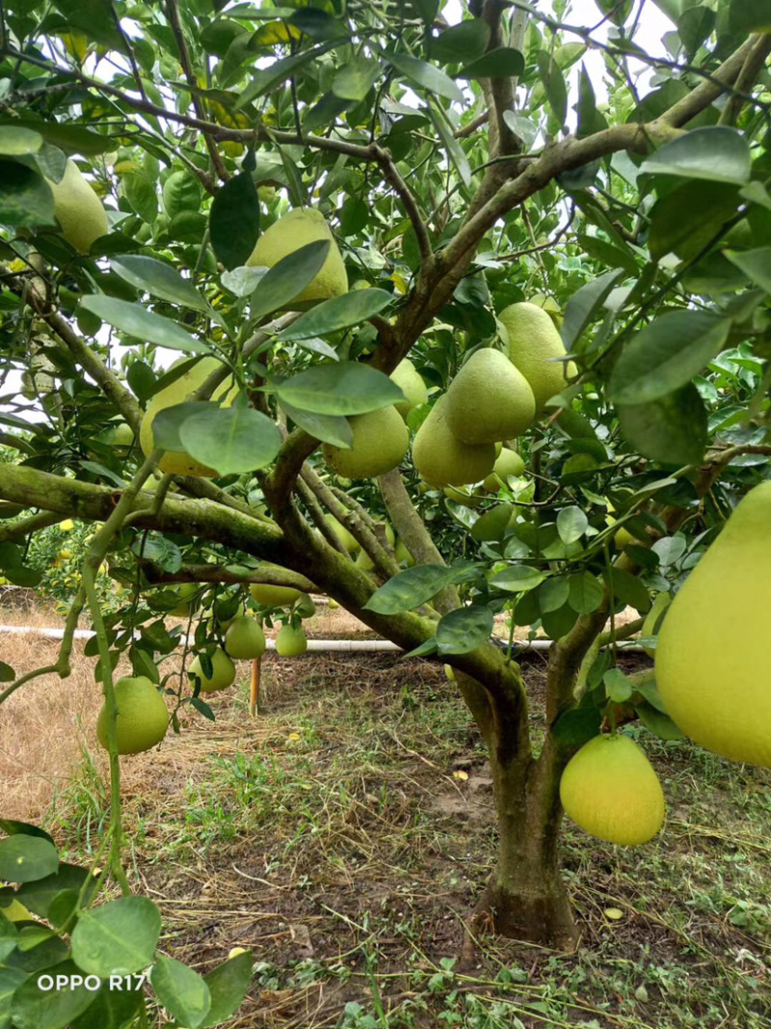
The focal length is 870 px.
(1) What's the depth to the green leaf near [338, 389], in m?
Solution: 0.768 meters
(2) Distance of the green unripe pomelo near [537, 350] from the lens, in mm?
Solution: 1408 millimeters
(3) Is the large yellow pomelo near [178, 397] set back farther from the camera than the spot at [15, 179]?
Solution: Yep
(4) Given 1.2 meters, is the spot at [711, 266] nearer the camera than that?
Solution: Yep
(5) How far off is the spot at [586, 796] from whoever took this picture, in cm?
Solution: 132.1 centimeters
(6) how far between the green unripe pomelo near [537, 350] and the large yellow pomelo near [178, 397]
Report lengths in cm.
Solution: 63.2 centimeters
